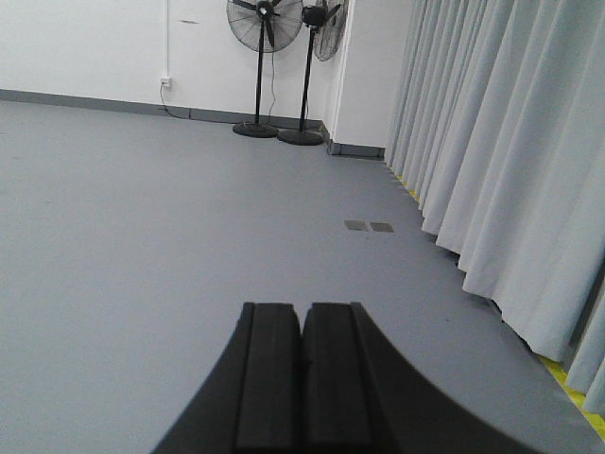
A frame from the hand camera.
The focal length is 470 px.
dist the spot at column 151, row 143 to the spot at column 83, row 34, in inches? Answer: approximately 51.2 in
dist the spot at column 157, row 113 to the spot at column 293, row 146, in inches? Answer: approximately 52.7 in
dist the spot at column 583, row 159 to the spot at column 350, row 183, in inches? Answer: approximately 66.2 in
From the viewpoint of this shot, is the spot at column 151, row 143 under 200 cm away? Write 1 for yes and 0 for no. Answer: 0
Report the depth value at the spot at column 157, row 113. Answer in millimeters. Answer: approximately 4172 mm
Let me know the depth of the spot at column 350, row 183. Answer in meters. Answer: approximately 3.035 m
